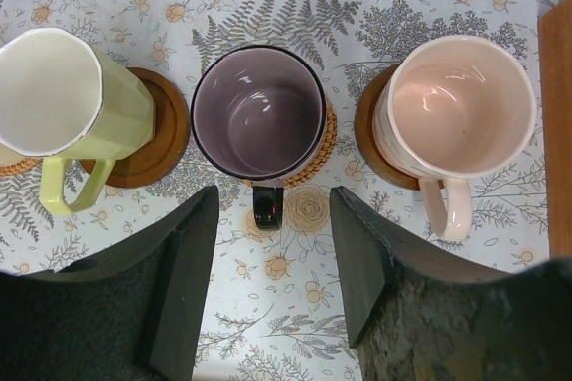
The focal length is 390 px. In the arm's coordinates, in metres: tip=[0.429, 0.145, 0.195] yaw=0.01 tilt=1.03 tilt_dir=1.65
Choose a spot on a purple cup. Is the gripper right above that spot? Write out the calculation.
Purple cup: at (257, 107)
Spot straight below the gripper: (301, 201)
Offset right in the image ≈ -0.035 m
Offset up in the image ≈ 0.079 m
Image right, in the arm's axes = (cos(yaw), sin(yaw)) = (cos(0.01), sin(0.01)) = (1.000, 0.010)
Image up, in the arm's axes = (-sin(yaw), cos(yaw)) = (-0.010, 1.000)
Move = offset right × image right + offset up × image up = -0.035 × (1.000, 0.010) + 0.079 × (-0.010, 1.000) = (-0.036, 0.079) m
Goal = tip + move = (0.429, 0.145) + (-0.036, 0.079) = (0.393, 0.224) m
Length of the move = √((-0.036)² + 0.079²) = 0.087 m
Lined up (within 0.02 m)? 0.087 ≥ 0.02, so no
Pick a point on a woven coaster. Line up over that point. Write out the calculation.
Woven coaster: at (10, 172)
Spot straight below the gripper: (301, 201)
Offset right in the image ≈ -0.271 m
Offset up in the image ≈ 0.027 m
Image right, in the arm's axes = (cos(yaw), sin(yaw)) = (cos(0.01), sin(0.01)) = (1.000, 0.010)
Image up, in the arm's axes = (-sin(yaw), cos(yaw)) = (-0.010, 1.000)
Move = offset right × image right + offset up × image up = -0.271 × (1.000, 0.010) + 0.027 × (-0.010, 1.000) = (-0.271, 0.024) m
Goal = tip + move = (0.429, 0.145) + (-0.271, 0.024) = (0.158, 0.169) m
Length of the move = √((-0.271)² + 0.024²) = 0.272 m
Lined up already (within 0.02 m)? 0.272 ≥ 0.02, so no
